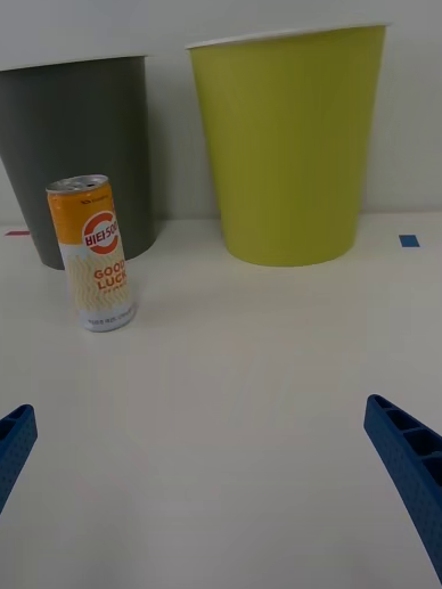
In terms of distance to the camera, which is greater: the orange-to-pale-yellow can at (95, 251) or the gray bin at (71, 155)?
the gray bin

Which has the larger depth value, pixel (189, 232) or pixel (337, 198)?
pixel (189, 232)

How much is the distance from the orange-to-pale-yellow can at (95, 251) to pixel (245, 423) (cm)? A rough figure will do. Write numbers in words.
nineteen centimetres

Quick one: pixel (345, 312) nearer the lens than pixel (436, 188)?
yep

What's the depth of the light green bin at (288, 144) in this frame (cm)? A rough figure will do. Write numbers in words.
forty-three centimetres

